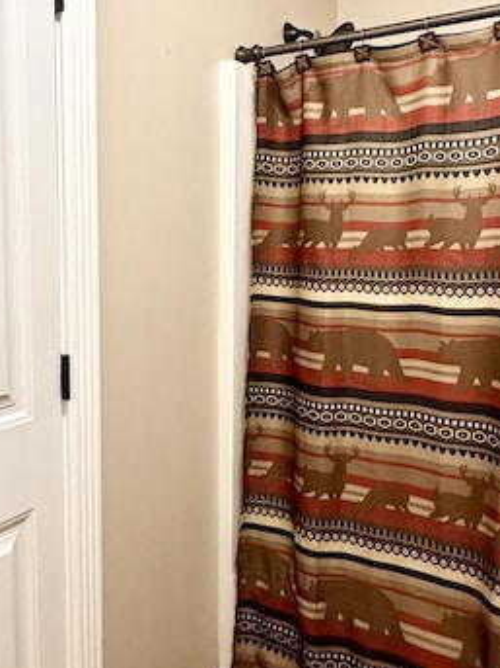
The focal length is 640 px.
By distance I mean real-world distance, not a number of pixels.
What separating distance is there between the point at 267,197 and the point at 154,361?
0.55m

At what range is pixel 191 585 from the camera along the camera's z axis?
5.74 ft

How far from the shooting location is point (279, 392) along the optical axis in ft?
5.81

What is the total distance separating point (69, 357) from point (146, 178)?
454 millimetres

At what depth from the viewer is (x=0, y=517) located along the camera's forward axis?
117 cm

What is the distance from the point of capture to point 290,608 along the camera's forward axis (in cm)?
182

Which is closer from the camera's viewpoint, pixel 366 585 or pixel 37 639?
pixel 37 639

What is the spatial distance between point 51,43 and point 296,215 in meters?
0.79

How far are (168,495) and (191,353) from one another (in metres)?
0.36

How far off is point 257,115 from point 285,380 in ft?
2.37

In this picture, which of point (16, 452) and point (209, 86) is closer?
point (16, 452)

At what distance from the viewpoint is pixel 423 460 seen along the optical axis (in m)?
1.62

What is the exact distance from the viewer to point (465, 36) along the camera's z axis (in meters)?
1.49

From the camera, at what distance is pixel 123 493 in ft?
4.84

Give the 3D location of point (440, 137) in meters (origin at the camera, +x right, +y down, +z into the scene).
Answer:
(0.42, -0.46, 1.52)

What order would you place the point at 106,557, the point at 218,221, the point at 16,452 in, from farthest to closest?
the point at 218,221 → the point at 106,557 → the point at 16,452

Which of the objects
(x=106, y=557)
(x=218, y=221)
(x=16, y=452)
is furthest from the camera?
(x=218, y=221)

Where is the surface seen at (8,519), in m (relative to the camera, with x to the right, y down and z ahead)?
(-0.46, 0.35, 1.18)

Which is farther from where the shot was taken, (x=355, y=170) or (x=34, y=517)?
(x=355, y=170)

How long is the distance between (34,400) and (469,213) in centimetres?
103

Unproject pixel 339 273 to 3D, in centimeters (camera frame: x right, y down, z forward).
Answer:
(21, -16, 166)

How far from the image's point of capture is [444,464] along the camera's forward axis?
1.60m

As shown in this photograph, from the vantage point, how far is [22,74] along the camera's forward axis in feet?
3.60
